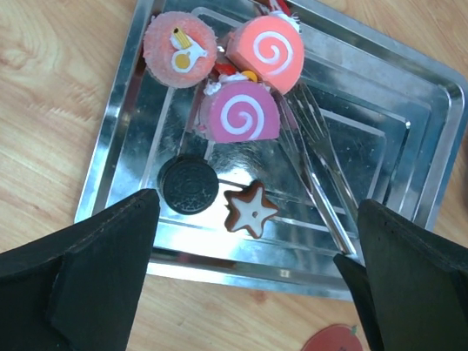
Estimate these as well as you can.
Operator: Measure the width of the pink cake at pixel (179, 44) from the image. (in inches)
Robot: 1.9 in
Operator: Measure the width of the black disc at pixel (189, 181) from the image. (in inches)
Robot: 1.9 in
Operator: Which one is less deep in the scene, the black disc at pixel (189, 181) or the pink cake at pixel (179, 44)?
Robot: the pink cake
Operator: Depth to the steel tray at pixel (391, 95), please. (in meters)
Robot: 0.376 m
